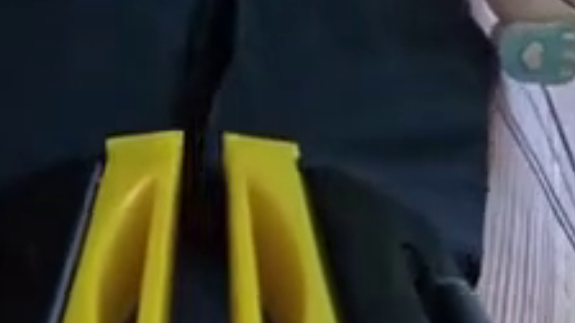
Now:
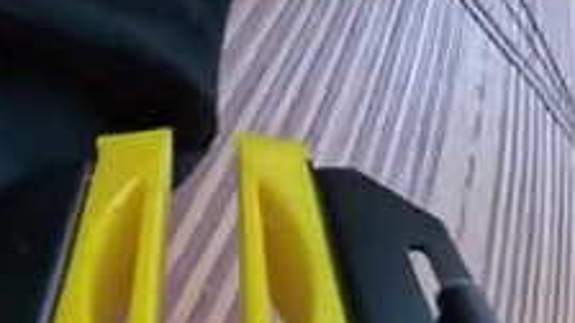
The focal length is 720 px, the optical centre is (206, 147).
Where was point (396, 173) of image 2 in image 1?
out of view
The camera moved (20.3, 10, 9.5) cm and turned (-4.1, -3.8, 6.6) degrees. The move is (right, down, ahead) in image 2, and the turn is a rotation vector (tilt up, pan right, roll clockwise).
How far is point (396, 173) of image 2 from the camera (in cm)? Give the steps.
Match in image 1: out of view, so can't triangulate
Depth by eye ≈ 45.1 cm
